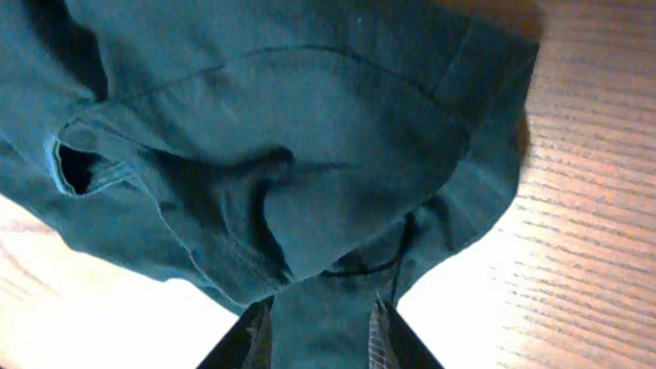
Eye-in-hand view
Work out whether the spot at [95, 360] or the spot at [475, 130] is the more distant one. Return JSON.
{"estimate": "spot at [95, 360]"}
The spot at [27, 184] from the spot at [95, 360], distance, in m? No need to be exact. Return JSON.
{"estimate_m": 0.15}
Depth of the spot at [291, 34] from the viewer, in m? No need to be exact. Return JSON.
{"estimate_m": 0.13}
